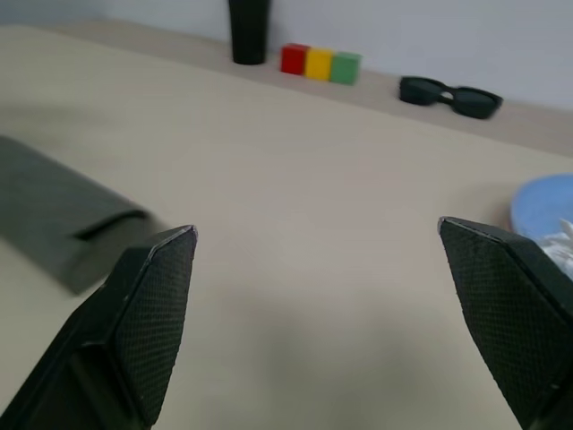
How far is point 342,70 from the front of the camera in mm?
564

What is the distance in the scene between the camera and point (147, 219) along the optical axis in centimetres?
22.4

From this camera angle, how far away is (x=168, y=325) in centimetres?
7.8

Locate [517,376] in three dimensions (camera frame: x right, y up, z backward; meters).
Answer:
(0.047, -0.032, -0.068)

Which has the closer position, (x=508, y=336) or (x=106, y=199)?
(x=508, y=336)

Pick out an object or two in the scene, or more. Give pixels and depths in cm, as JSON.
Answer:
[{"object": "case", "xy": [63, 225], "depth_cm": 19.7}]

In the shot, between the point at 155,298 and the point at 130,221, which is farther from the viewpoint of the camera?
the point at 130,221

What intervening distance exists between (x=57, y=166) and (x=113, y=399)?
0.783 ft

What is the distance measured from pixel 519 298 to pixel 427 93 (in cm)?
50.9

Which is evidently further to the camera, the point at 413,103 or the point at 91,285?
the point at 413,103

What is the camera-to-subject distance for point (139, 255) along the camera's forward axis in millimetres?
73

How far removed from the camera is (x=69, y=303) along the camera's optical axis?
7.52 inches

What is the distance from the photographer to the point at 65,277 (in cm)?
18.6

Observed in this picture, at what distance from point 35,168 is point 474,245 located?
0.267 m

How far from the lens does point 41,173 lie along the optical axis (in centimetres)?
23.4

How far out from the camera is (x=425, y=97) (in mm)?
511

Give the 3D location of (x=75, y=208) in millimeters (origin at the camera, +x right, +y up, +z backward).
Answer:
(-120, 4, -206)

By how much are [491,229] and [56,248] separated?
20.4 cm
